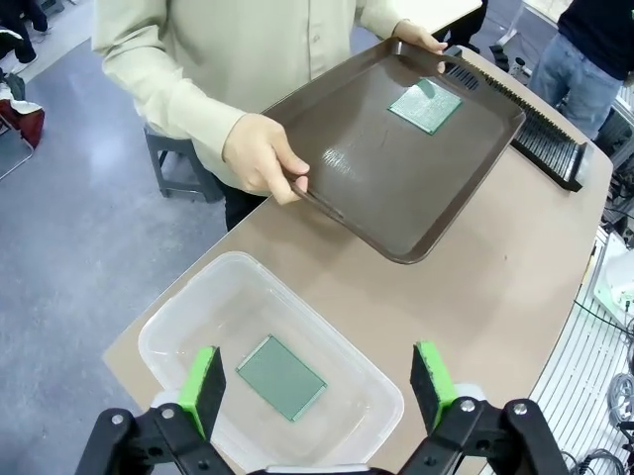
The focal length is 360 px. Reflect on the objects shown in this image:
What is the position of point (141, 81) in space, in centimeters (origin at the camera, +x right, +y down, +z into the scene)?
(-23.9, -21.8, 41.0)

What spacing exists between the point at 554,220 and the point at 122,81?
858 mm

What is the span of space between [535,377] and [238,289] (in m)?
0.55

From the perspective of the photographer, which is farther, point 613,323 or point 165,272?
point 165,272

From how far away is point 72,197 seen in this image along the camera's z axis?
1558 millimetres

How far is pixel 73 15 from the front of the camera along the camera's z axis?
2.28 metres

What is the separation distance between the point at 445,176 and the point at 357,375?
0.992 ft

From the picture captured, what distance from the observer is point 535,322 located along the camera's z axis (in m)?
0.57

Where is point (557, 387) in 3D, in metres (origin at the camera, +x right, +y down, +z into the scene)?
(0.557, 0.338, 0.649)

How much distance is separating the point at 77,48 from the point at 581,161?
3185 mm

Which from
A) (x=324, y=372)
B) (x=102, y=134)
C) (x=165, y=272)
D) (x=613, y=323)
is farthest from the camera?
(x=102, y=134)

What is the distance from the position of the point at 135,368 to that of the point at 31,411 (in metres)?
1.32

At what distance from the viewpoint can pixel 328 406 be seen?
49.9 cm

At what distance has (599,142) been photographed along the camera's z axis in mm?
1697

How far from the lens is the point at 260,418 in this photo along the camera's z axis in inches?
19.08

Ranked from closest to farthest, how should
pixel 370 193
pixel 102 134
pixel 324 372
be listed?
pixel 370 193 < pixel 324 372 < pixel 102 134

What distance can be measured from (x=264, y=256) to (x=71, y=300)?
1.31 metres

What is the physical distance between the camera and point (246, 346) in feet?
1.73

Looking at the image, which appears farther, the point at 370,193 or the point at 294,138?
the point at 294,138

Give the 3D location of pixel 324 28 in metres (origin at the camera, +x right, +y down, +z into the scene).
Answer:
(0.011, -0.346, 0.506)

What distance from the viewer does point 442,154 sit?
469mm

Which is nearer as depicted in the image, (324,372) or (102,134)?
(324,372)

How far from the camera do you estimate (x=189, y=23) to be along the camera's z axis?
1.406 ft
